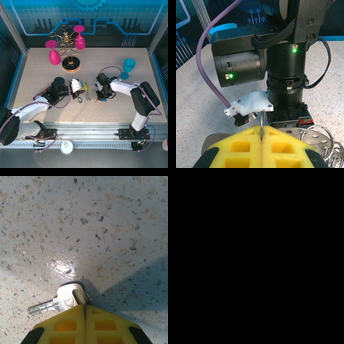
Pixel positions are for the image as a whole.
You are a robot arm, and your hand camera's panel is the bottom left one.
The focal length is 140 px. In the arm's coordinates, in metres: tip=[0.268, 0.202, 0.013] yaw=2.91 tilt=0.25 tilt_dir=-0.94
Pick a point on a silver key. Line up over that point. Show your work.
Silver key: at (63, 300)
Going straight down, the gripper lands at: (87, 308)
Error right in the image ≈ -0.017 m
Error up in the image ≈ 0.005 m
Image right, in the arm's axes = (cos(yaw), sin(yaw)) = (cos(2.91), sin(2.91)) = (-0.973, 0.230)
Image up, in the arm's axes = (-sin(yaw), cos(yaw)) = (-0.230, -0.973)
Move = error right * image right + error up * image up = -0.017 * (-0.973, 0.230) + 0.005 * (-0.230, -0.973) = (0.015, -0.009) m
Target = tip + move = (0.268, 0.202) + (0.015, -0.009) = (0.283, 0.193) m
Length of the move = sqrt(0.015^2 + (-0.009)^2) = 0.017 m
Lined up before the move (within 0.02 m)? 0.017 < 0.02, so yes
